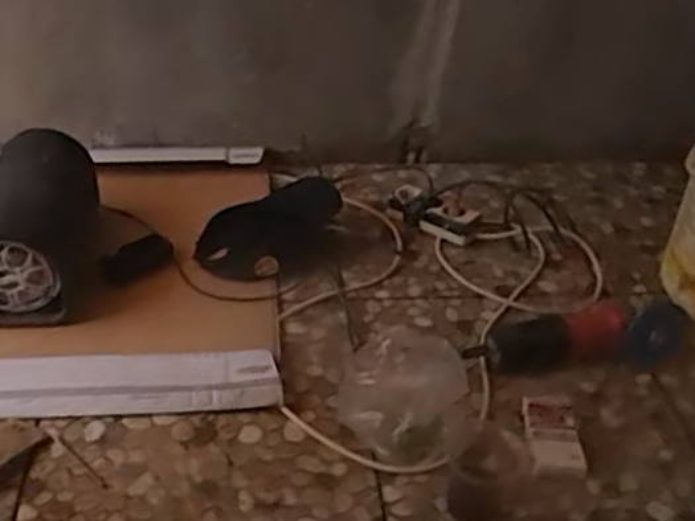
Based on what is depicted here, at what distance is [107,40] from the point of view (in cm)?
131.6

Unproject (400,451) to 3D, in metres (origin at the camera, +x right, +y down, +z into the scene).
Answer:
(0.061, 0.222, 0.938)

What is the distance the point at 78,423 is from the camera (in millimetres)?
958

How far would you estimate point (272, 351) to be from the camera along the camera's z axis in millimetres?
1068

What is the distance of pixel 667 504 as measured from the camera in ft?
3.060

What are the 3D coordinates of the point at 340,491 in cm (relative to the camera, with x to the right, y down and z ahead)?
(-0.7, 25.7, 89.7)

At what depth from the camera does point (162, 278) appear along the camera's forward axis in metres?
1.209

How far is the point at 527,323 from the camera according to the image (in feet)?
3.814

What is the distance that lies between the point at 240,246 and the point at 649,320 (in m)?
0.599

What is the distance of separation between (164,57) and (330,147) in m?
0.321

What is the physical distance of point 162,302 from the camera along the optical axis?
3.907ft

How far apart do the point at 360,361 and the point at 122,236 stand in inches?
21.04

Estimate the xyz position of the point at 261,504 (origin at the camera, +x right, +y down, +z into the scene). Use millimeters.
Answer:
(-94, 268, 879)

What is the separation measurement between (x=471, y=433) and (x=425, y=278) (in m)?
0.327

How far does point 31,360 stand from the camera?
1.020 m

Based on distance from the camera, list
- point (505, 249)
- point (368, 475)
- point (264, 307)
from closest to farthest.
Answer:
point (368, 475) → point (264, 307) → point (505, 249)

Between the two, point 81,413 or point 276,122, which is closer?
point 81,413

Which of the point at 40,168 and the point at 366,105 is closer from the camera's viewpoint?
the point at 40,168

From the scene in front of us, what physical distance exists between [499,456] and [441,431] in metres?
0.074

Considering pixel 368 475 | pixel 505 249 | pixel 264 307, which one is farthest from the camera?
pixel 505 249

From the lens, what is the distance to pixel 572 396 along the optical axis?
103.7 centimetres

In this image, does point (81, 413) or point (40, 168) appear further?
point (40, 168)

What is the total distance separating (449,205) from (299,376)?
1.374 ft
